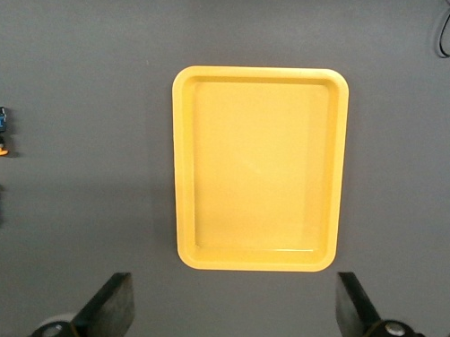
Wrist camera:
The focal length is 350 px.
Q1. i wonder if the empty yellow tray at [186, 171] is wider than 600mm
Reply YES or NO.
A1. NO

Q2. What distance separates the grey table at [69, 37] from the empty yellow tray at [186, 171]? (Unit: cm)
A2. 27.6

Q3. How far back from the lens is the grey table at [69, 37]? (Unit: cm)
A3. 53.4

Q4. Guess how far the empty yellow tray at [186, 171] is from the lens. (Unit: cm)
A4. 55.7

